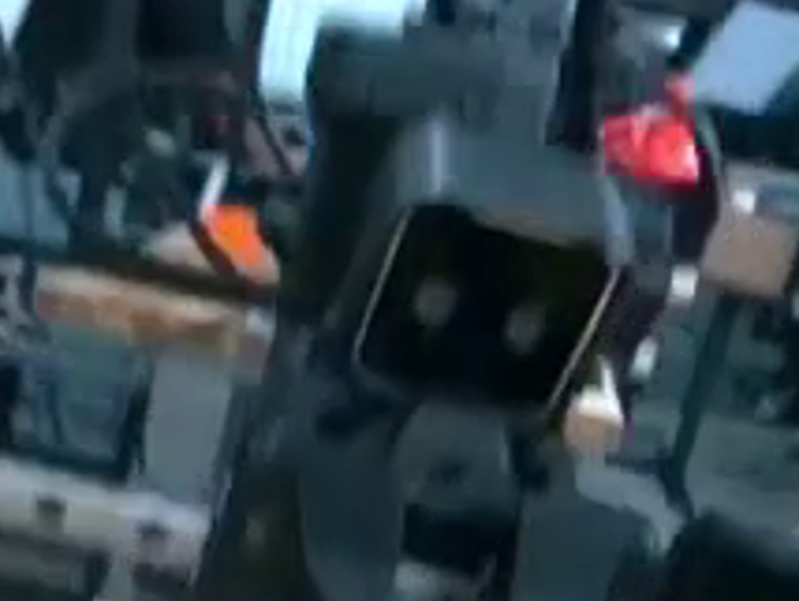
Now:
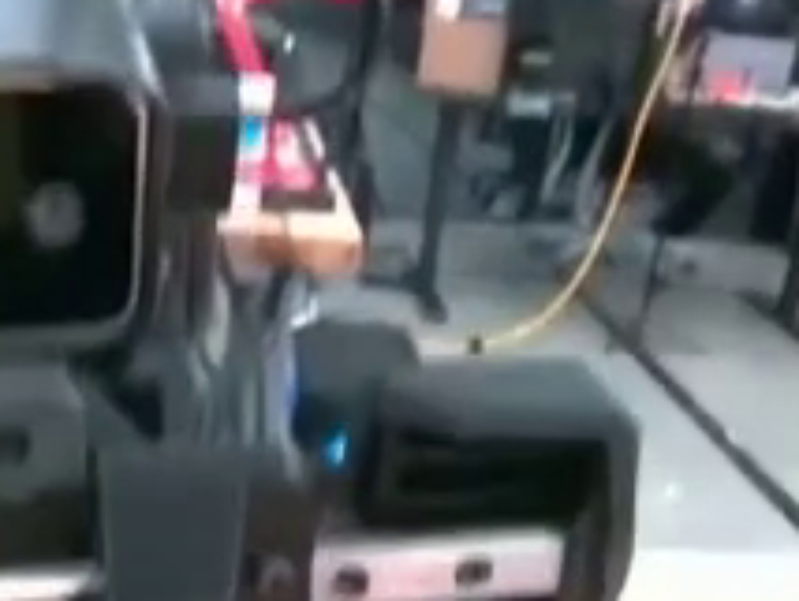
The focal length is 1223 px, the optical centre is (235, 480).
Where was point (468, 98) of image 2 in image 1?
[750, 295]
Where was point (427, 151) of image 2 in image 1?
[697, 340]
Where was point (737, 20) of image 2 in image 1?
out of view
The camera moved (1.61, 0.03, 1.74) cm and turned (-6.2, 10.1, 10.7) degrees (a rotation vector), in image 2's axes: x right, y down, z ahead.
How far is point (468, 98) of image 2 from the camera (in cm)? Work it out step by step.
Match in image 1: (750, 295)
Lens distortion: small
Corrected for the turn = (750, 295) rotated by (6.2, -10.1, -10.7) degrees = (469, 100)
Disparity in y = 100 - 98 = 2 px, too small to triangulate
Estimated depth ≈ 405.0 cm
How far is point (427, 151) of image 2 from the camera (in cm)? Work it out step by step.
Match in image 1: (697, 340)
Lens distortion: small
Corrected for the turn = (697, 340) rotated by (6.2, -10.1, -10.7) degrees = (427, 152)
Disparity in y = 152 - 151 = 1 px, too small to triangulate
Estimated depth ≈ 459.7 cm
